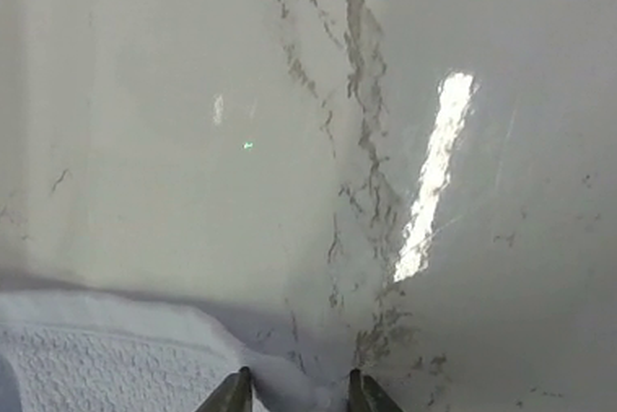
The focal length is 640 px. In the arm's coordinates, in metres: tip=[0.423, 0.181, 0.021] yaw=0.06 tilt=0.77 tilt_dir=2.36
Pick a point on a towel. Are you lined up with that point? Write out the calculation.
Towel: pixel (52, 386)
Where the gripper would land if lowered straight down: (320, 377)
Offset right in the picture ≈ -0.102 m
Offset up in the picture ≈ -0.027 m
Picture right, in the arm's axes = (cos(yaw), sin(yaw)) = (cos(0.06), sin(0.06)) = (0.998, 0.060)
Picture up, in the arm's axes = (-sin(yaw), cos(yaw)) = (-0.060, 0.998)
Move = offset right × picture right + offset up × picture up = -0.102 × (0.998, 0.060) + (-0.027) × (-0.060, 0.998) = (-0.100, -0.033) m
New position = tip + move = (0.423, 0.181) + (-0.100, -0.033) = (0.323, 0.148) m
Length of the move = √((-0.100)² + (-0.033)²) = 0.105 m
Lined up (within 0.02 m)? 0.105 ≥ 0.02, so no
